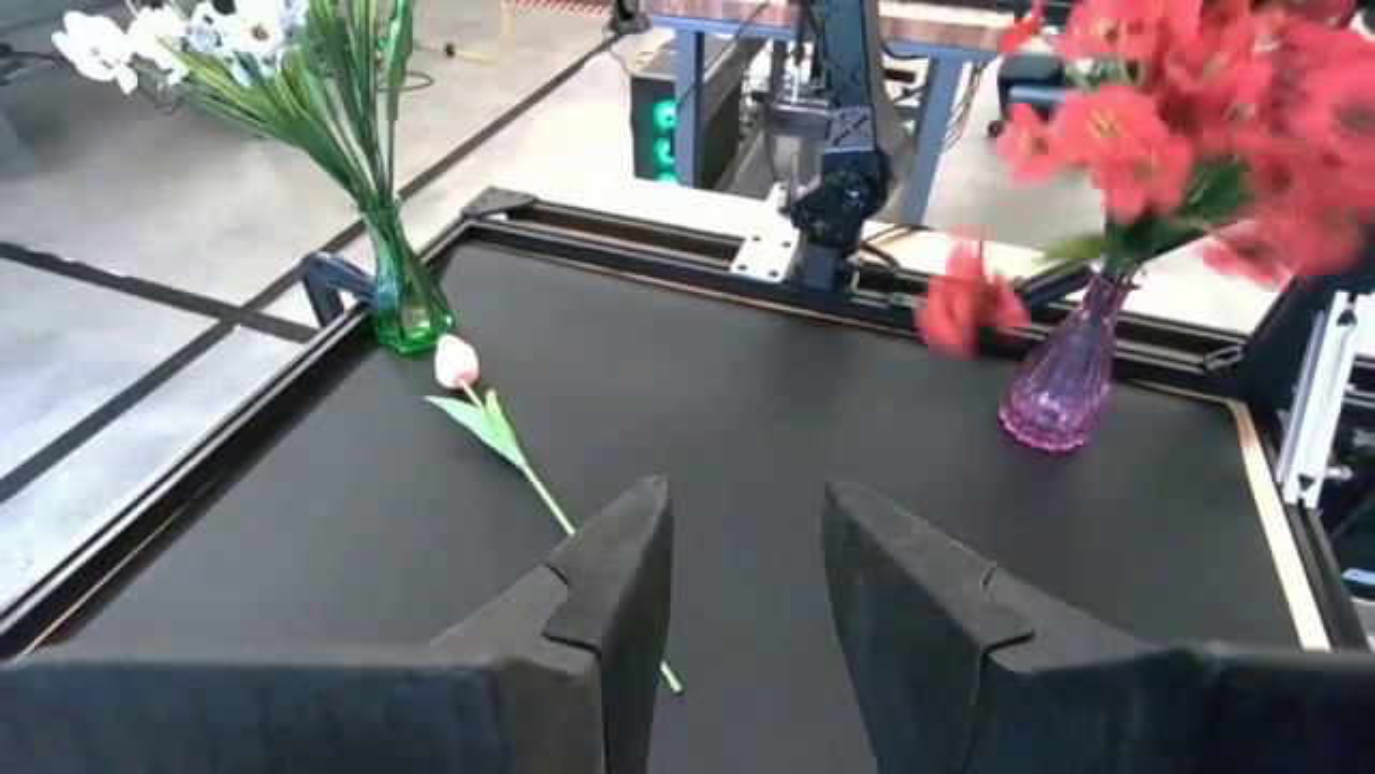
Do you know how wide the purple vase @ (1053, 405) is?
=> ~4.9 centimeters
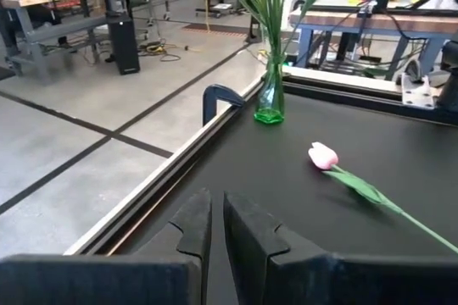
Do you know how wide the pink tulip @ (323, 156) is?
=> ~4.3 centimeters
